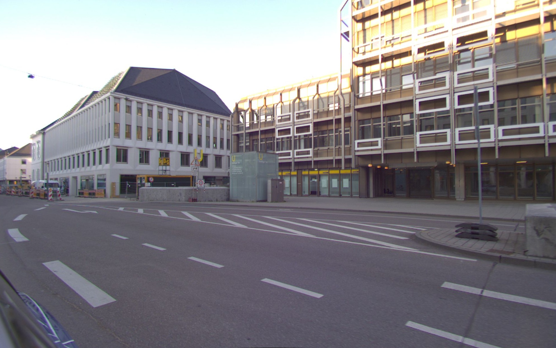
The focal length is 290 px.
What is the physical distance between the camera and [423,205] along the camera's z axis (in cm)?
2130

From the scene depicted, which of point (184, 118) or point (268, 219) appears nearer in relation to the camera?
point (268, 219)

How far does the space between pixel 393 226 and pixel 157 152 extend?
38.2 metres

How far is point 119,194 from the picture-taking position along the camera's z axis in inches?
1471

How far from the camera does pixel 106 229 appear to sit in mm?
9092

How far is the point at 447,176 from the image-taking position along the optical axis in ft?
101

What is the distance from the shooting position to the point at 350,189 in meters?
29.3

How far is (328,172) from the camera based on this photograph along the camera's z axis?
101ft

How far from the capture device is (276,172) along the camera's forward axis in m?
25.6

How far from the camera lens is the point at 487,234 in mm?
6436

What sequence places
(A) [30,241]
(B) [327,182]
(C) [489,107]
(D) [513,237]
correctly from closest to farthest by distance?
1. (D) [513,237]
2. (A) [30,241]
3. (C) [489,107]
4. (B) [327,182]

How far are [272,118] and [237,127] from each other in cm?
542

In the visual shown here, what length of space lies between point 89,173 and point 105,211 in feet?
105

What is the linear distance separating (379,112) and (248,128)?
21.2 metres

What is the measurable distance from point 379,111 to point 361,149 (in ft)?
12.0

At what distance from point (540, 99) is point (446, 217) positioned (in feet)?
43.4

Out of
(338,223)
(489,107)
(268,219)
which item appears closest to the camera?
(338,223)

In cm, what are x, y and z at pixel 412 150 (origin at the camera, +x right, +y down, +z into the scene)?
(1077, -167, 2247)

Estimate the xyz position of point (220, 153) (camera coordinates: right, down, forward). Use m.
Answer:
(-9.13, -3.26, 49.86)

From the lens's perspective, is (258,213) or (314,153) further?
(314,153)

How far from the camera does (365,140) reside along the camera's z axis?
24662mm

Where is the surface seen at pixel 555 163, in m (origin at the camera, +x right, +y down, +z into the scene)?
(22.74, -0.77, 23.30)
